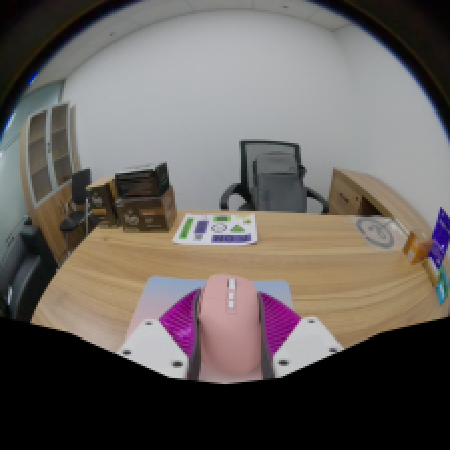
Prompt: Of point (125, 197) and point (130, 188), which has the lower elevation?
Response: Of point (125, 197) and point (130, 188), point (125, 197) is lower.

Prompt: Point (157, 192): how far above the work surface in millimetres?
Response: Relative to the work surface, the height of point (157, 192) is 111 mm.

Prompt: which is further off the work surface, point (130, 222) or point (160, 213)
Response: Of point (130, 222) and point (160, 213), point (160, 213) is higher.

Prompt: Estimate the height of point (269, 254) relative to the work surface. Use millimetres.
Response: Relative to the work surface, the height of point (269, 254) is 0 mm.

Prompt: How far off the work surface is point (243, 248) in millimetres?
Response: Measured up from the work surface, point (243, 248) is at 0 mm.

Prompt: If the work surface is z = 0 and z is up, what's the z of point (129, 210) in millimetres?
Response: Measured up from the work surface, point (129, 210) is at 71 mm.

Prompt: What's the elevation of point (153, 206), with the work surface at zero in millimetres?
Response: Measured up from the work surface, point (153, 206) is at 76 mm.

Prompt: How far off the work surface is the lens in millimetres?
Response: The camera is 254 mm above the work surface.

